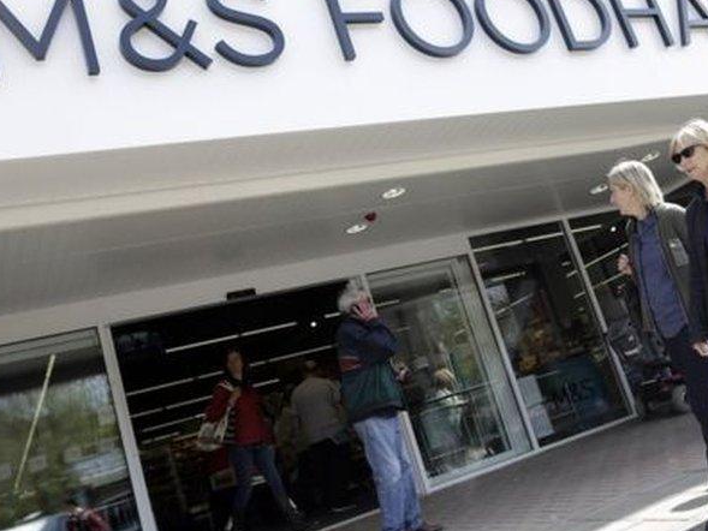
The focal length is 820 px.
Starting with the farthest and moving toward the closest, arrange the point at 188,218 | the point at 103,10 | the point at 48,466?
the point at 48,466 → the point at 188,218 → the point at 103,10

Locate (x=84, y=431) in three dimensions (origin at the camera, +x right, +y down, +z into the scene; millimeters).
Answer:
(-2285, 1416, 7179)

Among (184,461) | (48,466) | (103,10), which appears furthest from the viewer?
(184,461)

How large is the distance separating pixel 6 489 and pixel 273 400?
4.64m

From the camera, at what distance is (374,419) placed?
5279mm

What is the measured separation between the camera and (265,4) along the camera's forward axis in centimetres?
533

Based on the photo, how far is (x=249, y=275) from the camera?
7.99 m

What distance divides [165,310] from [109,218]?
2.39 meters

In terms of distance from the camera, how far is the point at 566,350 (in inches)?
369

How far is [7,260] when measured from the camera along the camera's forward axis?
226 inches

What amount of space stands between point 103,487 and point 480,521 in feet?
11.0

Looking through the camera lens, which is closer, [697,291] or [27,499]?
[697,291]

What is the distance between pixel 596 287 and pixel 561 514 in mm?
5154

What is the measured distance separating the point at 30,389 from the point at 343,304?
3.28 meters

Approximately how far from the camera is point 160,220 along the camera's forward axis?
5749 mm

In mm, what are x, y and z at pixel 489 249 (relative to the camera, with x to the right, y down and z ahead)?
(1526, -182, 9158)

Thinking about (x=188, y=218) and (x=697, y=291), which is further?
(x=188, y=218)

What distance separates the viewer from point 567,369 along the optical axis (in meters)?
9.28

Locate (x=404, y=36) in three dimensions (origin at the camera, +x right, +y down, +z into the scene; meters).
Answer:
(0.35, -1.59, 5.66)

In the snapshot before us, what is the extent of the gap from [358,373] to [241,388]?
8.44ft

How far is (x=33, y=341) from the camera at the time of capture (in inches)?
283

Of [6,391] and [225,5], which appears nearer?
[225,5]

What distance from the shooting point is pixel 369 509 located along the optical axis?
7.91 m
